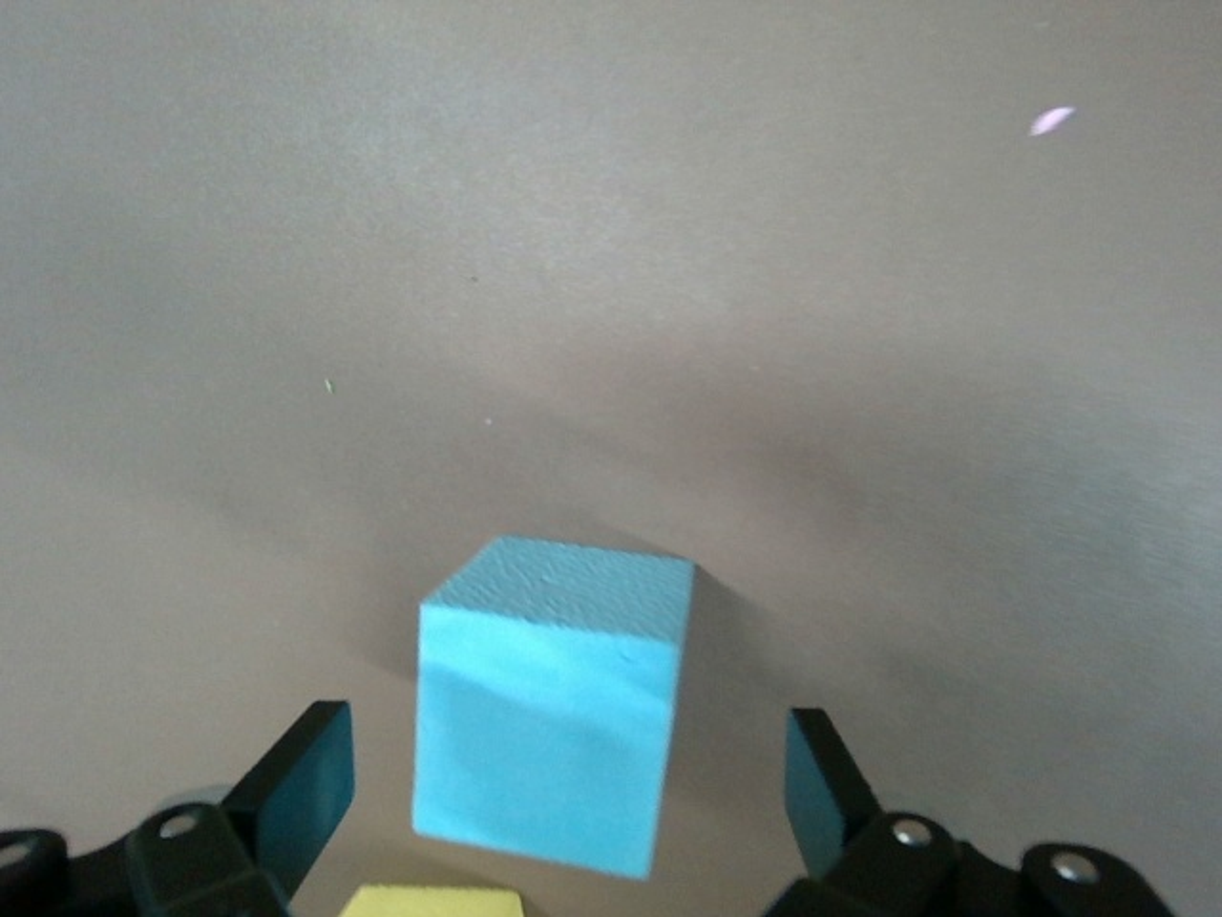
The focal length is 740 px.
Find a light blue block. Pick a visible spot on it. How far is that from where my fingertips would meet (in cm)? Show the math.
Where the fingertips would meet: pixel (570, 746), depth ≈ 16.4 cm
Light blue block: pixel (548, 640), depth ≈ 16.2 cm
Ahead = object depth - fingertip depth = 16.2 - 16.4 = -0.2 cm
Right of the fingertips ≈ -0.5 cm
Down from the fingertips ≈ -2.4 cm
Total distance = √(ahead² + right² + down²) = √((-0.2)² + (-0.5)² + (-2.4)²) = 2.5 cm
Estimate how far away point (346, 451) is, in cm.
22.3
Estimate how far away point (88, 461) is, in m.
0.24
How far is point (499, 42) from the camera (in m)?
0.19
